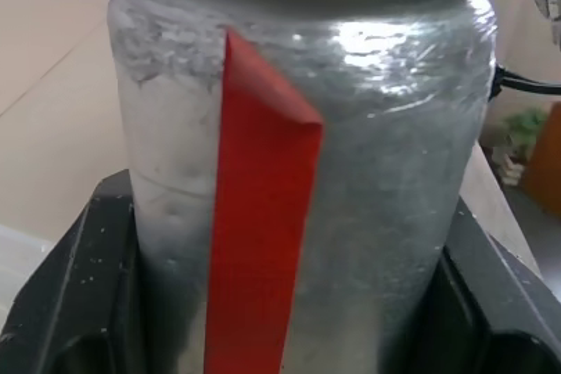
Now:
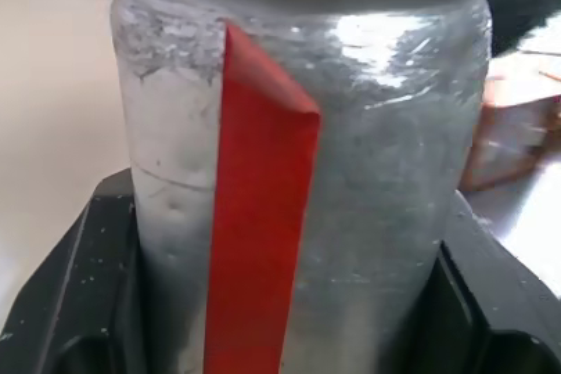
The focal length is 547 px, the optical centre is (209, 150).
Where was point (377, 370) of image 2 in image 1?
on the gripper
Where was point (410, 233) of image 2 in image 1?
on the gripper
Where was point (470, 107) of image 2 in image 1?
on the gripper
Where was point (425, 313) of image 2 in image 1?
on the gripper
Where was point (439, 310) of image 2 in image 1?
on the gripper
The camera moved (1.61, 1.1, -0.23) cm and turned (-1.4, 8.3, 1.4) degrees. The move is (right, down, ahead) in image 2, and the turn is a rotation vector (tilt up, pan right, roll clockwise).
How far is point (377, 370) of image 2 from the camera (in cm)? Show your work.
Same point in image 1: it moves with the camera, so can't triangulate
Estimated depth ≈ 7.0 cm
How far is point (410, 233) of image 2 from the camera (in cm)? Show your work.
Same point in image 1: it moves with the camera, so can't triangulate
Estimated depth ≈ 6.1 cm
